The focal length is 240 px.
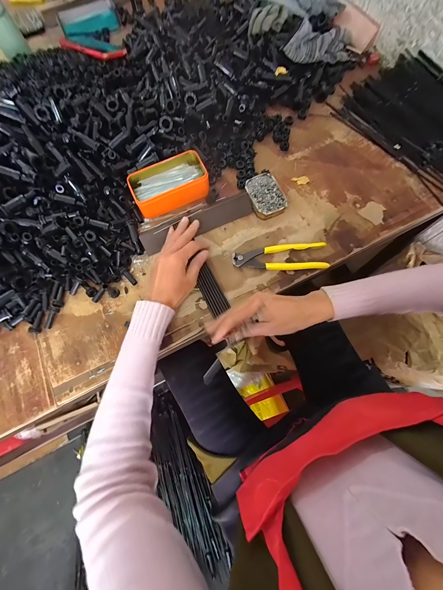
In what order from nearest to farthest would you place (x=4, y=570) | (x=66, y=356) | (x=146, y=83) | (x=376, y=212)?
(x=66, y=356), (x=376, y=212), (x=146, y=83), (x=4, y=570)

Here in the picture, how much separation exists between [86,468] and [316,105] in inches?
29.65

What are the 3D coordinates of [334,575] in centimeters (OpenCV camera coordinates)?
(7.6, 19.1, 16.6)

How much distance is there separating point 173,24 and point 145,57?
0.113 metres

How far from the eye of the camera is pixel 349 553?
17.3 cm

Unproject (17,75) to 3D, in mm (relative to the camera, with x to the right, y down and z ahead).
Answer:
(-414, -446, 496)

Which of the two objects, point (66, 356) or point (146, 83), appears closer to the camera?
point (66, 356)

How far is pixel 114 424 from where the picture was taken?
11.90 inches

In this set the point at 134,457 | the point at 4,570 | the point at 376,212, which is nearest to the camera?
the point at 134,457

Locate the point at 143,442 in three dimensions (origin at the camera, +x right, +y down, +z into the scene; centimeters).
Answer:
(-10.2, 19.3, 31.8)

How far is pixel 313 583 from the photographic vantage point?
161 mm

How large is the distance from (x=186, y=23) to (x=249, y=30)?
0.523ft

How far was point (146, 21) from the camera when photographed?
1.969ft

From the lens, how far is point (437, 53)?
0.458m

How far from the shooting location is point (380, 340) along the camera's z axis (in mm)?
643

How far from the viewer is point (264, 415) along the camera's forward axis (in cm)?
102.4

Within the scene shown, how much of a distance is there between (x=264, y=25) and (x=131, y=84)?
0.322 m

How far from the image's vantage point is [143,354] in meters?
0.337

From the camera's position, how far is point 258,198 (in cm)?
46.1

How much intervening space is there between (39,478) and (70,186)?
47.01 inches

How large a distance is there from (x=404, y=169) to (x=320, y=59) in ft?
0.978

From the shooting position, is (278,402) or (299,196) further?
(278,402)

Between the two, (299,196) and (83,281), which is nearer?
(83,281)
